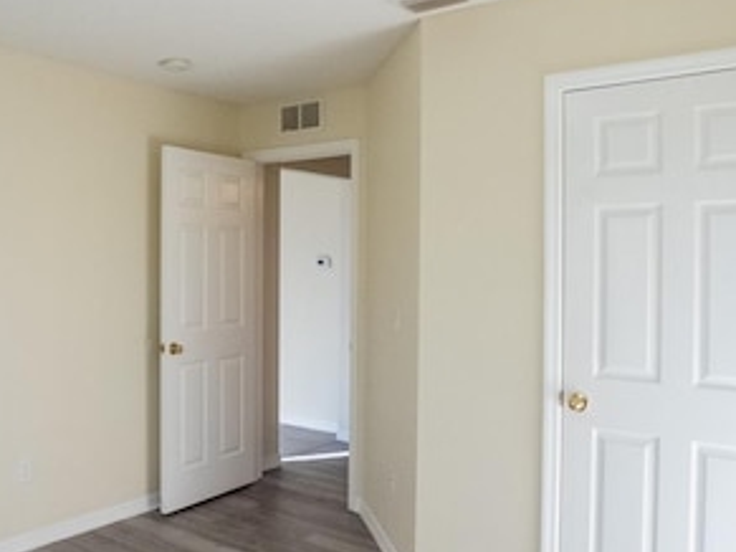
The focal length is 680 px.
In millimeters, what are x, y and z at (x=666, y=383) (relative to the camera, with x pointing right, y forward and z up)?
(1010, 2471, -368)

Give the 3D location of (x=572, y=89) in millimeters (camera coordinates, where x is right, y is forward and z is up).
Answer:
(738, 2599, 690)

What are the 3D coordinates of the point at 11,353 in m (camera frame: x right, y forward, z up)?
(-1.81, 3.24, -0.39)

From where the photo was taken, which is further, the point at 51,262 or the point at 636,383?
the point at 51,262

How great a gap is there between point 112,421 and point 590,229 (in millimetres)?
2732

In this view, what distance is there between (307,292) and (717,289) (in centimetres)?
426

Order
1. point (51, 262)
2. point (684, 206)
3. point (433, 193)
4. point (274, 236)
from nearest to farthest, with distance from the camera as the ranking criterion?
point (684, 206) → point (433, 193) → point (51, 262) → point (274, 236)

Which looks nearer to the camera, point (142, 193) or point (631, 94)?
point (631, 94)

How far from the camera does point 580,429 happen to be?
261 cm

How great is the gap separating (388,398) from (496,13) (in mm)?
1848

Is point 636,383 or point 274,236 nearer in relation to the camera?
point 636,383

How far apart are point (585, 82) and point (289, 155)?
7.12 ft

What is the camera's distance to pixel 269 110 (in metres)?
4.37

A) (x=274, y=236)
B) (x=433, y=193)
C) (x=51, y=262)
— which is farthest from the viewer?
(x=274, y=236)

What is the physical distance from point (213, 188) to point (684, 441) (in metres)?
2.83

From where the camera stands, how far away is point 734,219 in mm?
2368

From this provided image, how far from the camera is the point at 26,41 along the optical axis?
10.2 ft

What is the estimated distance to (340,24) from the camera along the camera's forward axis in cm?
295

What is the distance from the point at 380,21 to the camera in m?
2.93

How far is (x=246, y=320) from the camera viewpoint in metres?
4.36

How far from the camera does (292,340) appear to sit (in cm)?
622

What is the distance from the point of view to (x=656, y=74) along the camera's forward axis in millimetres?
2458

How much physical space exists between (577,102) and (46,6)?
7.04 feet
